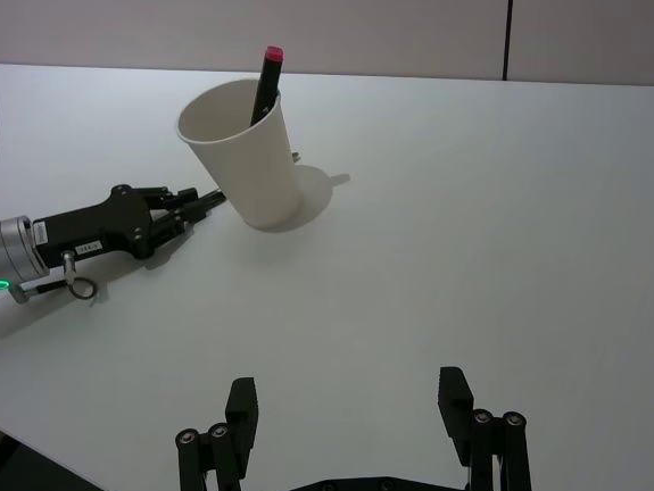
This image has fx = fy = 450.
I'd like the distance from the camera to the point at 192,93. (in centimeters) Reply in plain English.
The z-distance from the camera to the point at 192,93 is 64.0 centimeters.

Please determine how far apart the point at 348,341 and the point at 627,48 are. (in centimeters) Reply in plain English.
The straight-line distance between the point at 348,341 and the point at 627,48 is 38.2 centimeters.

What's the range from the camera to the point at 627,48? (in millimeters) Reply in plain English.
The camera sees the point at 627,48 at a depth of 418 millimeters.

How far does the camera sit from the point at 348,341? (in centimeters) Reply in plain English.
The z-distance from the camera to the point at 348,341 is 33.9 centimeters.

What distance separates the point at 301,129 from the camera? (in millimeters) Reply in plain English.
The z-distance from the camera to the point at 301,129 is 535 millimeters.

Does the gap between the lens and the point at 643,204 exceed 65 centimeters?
No

